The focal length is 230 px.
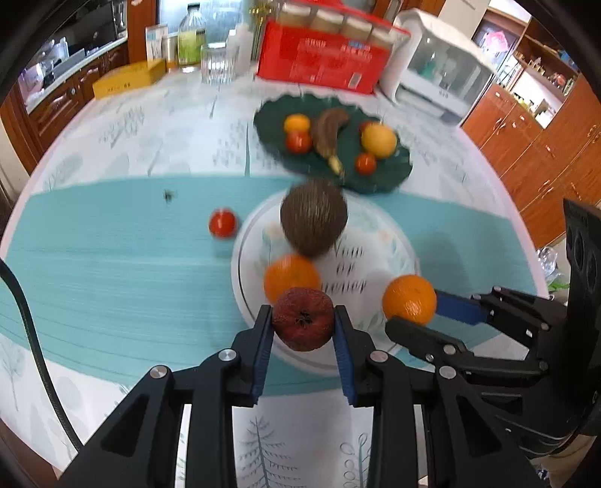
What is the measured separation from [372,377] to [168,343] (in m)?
0.16

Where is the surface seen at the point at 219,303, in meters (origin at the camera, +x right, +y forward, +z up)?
(-0.067, 0.185, -0.042)

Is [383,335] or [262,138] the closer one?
[383,335]

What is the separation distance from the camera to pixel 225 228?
19.8 cm

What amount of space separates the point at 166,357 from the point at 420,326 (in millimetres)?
190

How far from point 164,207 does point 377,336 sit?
0.25m

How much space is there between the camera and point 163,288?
178mm

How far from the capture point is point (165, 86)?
0.34 metres

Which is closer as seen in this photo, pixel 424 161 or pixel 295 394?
pixel 295 394

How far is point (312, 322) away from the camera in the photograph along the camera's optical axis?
10.3 centimetres

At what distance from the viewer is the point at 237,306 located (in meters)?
0.19

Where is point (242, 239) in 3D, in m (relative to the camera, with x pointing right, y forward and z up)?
(-0.054, 0.216, 0.014)

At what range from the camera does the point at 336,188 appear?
0.20 meters

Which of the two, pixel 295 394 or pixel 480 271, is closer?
pixel 295 394

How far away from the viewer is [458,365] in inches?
3.32

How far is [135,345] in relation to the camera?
0.15 m

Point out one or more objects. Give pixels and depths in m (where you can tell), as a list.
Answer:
- yellow box (128, 77)
- white appliance (436, 79): 0.378 m
- tomato (222, 224): 0.196 m
- glass (214, 62)
- wrinkled dark red fruit (302, 327): 0.103 m
- red box (323, 60): 0.357 m

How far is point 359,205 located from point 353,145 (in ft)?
0.38
